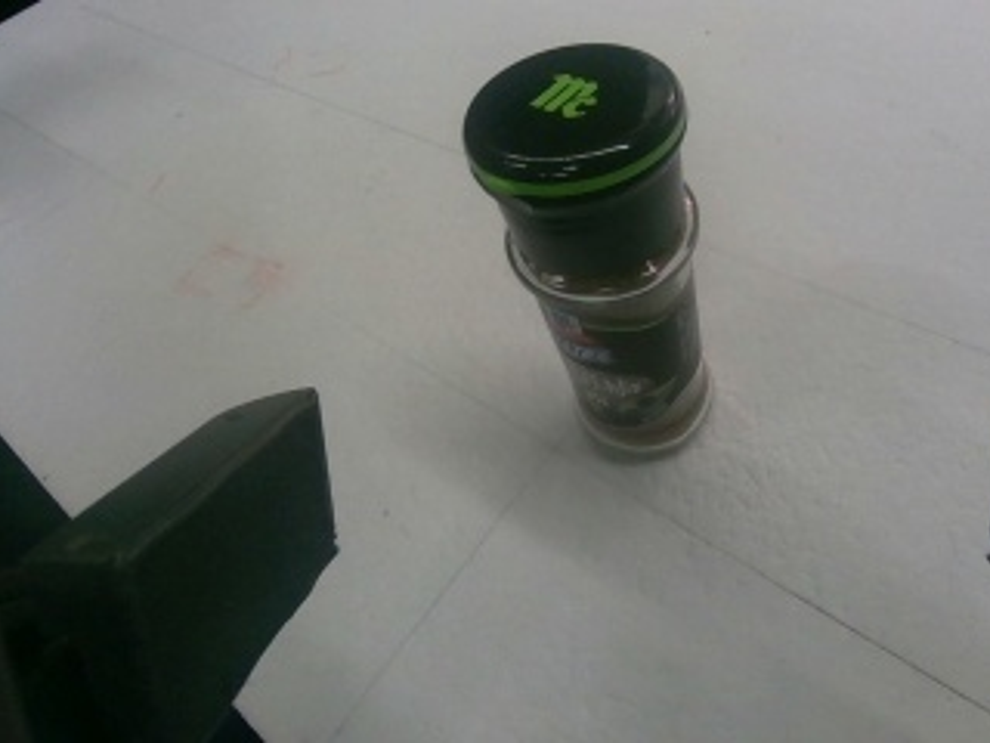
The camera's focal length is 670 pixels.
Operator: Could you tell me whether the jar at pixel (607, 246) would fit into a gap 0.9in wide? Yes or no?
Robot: No
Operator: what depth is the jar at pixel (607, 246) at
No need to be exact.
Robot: 13cm
